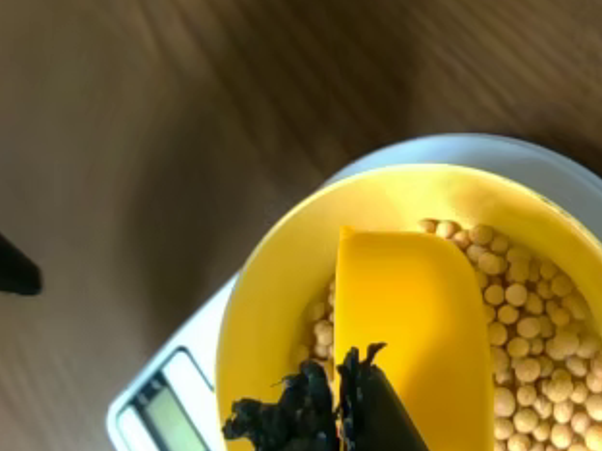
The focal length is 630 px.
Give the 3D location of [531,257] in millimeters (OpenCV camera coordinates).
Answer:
(66, 9, 178)

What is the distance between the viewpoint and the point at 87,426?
312mm

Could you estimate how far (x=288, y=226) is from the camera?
0.184 m

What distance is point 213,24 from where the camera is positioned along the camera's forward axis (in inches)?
12.18

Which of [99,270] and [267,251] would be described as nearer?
[267,251]

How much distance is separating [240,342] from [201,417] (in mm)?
85

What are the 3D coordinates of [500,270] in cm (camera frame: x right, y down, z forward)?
(5.8, 1.3, 18.0)

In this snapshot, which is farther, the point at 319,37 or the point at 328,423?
the point at 319,37

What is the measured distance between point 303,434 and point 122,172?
0.868 feet

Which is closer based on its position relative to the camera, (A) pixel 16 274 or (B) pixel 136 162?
(A) pixel 16 274

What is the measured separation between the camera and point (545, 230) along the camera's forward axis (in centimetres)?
16.4

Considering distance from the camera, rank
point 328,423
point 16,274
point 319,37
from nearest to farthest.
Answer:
point 328,423 → point 16,274 → point 319,37

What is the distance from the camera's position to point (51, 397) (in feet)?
1.063

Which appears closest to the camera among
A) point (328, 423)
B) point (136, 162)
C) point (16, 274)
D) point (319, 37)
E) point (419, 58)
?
point (328, 423)

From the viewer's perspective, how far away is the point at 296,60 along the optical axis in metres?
0.286

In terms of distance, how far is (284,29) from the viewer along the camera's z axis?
0.957ft

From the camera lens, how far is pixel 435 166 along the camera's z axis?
0.551 ft

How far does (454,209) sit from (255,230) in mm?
123

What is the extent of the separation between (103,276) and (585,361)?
232 mm

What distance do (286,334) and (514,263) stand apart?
7.3cm

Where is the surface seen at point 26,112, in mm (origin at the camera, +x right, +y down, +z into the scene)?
(-156, -65, 357)

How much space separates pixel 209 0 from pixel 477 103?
14.8cm

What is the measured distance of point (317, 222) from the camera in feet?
0.614
